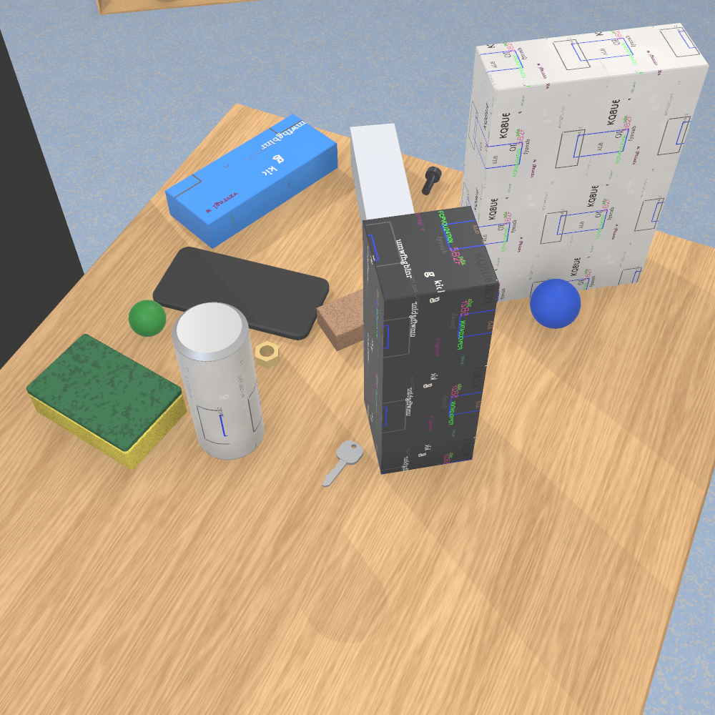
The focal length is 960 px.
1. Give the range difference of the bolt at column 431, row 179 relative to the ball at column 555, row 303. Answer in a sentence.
Relative to the camera, the bolt at column 431, row 179 is deeper than the ball at column 555, row 303 by 5.3 in.
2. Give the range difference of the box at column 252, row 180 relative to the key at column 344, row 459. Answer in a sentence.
Relative to the camera, the box at column 252, row 180 is deeper than the key at column 344, row 459 by 6.1 in.
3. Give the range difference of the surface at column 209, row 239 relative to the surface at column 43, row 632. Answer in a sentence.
Relative to the camera, the surface at column 209, row 239 is deeper than the surface at column 43, row 632 by 8.6 in.
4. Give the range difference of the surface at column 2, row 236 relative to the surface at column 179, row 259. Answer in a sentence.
Relative to the camera, the surface at column 2, row 236 is deeper than the surface at column 179, row 259 by 15.1 in.
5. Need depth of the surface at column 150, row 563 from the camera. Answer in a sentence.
From where the picture was taken, the surface at column 150, row 563 is about 27.6 in away.
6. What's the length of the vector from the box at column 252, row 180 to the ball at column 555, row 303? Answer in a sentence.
distance from the box at column 252, row 180 to the ball at column 555, row 303 is roughly 12.2 in
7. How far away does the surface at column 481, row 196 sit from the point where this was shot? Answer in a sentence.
The surface at column 481, row 196 is at a depth of 29.4 in.
